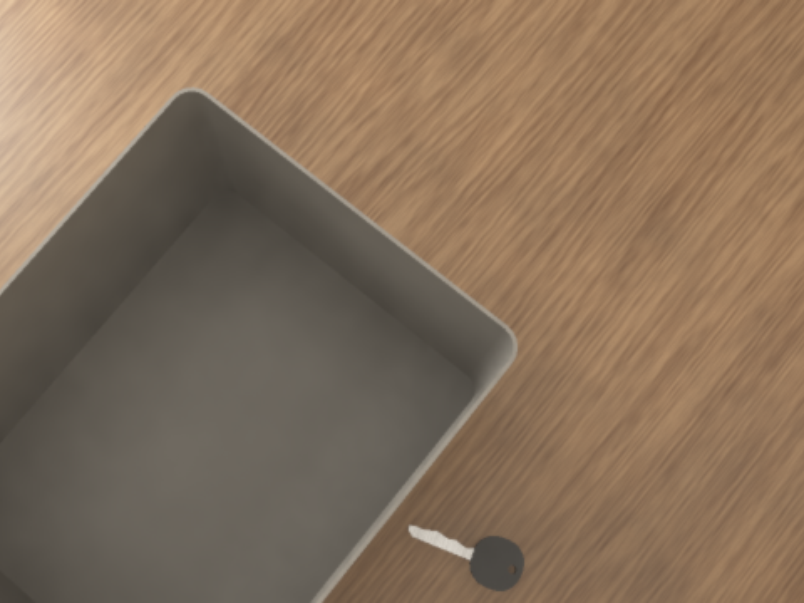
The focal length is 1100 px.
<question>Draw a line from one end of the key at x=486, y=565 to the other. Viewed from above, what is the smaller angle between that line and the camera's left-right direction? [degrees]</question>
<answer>21°</answer>
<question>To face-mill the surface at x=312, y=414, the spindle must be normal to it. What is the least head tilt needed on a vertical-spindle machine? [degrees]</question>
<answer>0°</answer>
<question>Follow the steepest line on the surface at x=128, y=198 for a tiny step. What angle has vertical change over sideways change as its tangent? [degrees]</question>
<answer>90°</answer>
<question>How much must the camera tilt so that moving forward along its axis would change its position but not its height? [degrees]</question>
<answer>78°</answer>
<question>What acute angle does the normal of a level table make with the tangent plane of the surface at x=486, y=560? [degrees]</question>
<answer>90°</answer>
